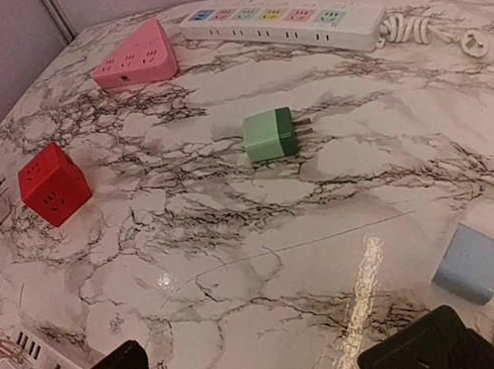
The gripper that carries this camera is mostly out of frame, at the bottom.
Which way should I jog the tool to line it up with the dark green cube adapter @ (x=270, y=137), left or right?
Left.
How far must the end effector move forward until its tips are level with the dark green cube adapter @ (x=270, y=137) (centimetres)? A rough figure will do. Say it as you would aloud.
Twenty-two centimetres.
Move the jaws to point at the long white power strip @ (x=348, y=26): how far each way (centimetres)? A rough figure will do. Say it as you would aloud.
Seven centimetres right, ten centimetres up.
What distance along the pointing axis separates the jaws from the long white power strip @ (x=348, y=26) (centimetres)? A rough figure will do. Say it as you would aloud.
Thirty-five centimetres.
